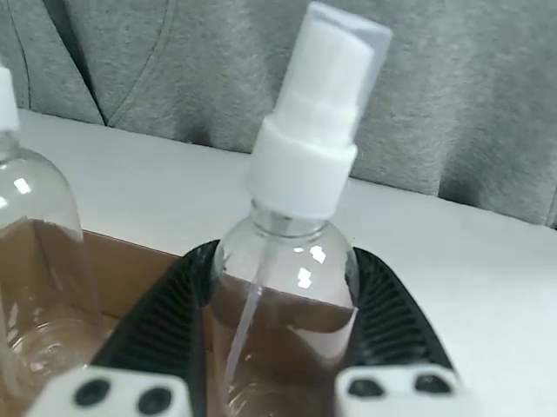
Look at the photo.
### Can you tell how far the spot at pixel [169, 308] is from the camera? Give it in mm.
101 mm.

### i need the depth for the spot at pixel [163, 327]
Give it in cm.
9.5 cm.

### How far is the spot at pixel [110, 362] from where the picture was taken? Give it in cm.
8.3 cm.

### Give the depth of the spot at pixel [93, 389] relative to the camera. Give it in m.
0.075 m.

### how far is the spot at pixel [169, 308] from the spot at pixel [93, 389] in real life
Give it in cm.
2.8 cm.

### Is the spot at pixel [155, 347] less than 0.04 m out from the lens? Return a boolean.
False

